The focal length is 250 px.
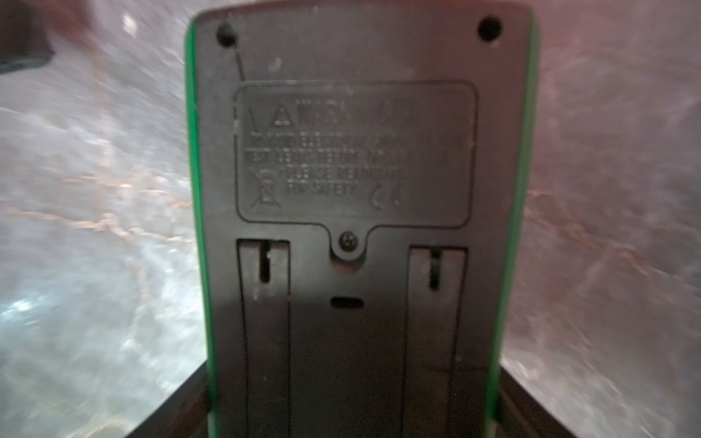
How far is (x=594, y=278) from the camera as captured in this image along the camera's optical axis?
102 millimetres

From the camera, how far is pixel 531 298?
10.4cm

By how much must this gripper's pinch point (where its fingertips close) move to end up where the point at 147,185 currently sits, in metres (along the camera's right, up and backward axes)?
(-0.081, 0.061, -0.004)

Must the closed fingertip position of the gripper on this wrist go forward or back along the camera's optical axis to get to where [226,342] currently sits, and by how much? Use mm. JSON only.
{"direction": "back", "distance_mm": 31}

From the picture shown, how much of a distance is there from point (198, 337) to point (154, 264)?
0.035m

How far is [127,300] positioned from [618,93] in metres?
0.212

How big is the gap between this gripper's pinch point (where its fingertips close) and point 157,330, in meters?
0.086

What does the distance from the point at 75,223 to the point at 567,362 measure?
0.219 m

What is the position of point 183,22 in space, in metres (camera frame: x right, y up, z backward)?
(-0.060, 0.065, -0.090)

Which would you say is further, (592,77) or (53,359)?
(53,359)

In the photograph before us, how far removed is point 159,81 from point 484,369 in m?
0.138

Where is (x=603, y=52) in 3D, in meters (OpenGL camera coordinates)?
(0.094, 0.055, -0.089)

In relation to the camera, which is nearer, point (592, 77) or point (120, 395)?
point (592, 77)

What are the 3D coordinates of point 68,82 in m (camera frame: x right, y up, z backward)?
(-0.106, 0.047, -0.094)

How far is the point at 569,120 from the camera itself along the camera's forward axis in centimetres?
9.3

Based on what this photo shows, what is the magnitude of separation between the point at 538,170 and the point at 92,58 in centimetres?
17.5

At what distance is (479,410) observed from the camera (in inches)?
2.44

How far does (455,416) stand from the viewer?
6.2 centimetres

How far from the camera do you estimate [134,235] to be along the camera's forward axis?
103mm

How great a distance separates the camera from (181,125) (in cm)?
9.6

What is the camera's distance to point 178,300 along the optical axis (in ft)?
0.351

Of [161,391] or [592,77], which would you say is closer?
[592,77]

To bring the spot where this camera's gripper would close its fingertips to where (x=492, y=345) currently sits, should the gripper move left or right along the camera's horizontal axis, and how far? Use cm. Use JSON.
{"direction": "right", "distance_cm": 3.5}

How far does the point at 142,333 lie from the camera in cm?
11.0
